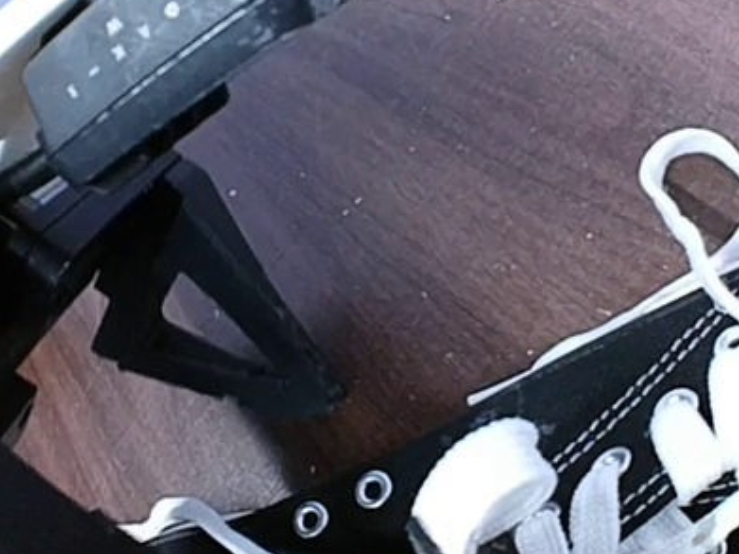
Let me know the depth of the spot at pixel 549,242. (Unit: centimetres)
17.6 centimetres.

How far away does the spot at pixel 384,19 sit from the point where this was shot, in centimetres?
24.2 centimetres.

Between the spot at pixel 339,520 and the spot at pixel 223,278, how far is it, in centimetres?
6.8 centimetres.

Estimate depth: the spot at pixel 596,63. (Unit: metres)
0.189 metres.

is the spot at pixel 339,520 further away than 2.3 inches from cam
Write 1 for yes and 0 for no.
1

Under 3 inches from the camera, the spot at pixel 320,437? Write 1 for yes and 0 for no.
0

